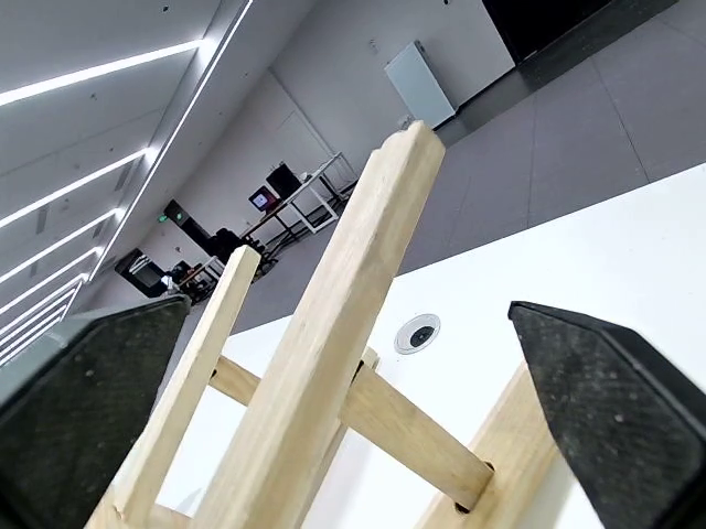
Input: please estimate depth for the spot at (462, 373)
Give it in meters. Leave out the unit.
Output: 0.28
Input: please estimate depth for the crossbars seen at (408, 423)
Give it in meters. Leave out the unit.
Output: 0.15
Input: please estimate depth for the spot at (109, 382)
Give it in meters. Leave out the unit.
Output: 0.07
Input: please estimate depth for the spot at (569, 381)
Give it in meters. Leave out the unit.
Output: 0.07
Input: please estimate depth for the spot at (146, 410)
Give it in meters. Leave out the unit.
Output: 0.08
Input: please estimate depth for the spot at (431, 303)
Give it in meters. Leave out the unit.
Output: 0.39
